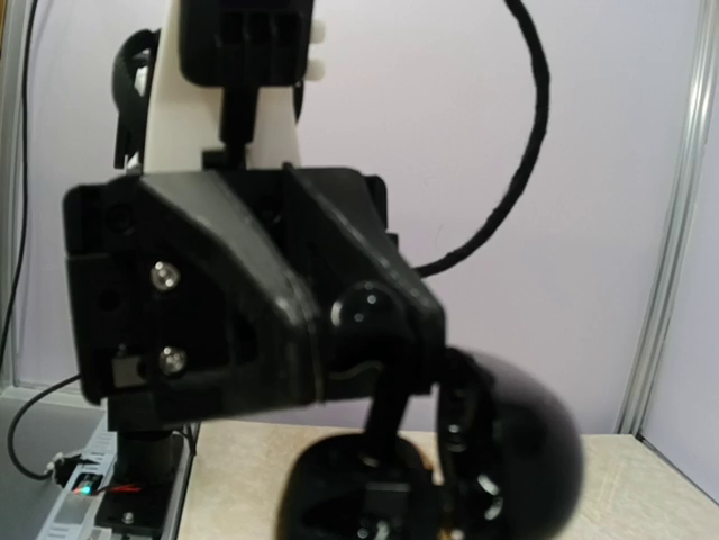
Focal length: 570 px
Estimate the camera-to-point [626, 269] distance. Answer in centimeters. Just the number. 89.9
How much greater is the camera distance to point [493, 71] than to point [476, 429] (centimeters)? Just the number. 70.4
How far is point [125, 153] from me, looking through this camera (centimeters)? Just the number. 49.2
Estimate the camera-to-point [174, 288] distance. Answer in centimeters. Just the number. 13.5
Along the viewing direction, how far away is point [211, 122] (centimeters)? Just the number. 16.8
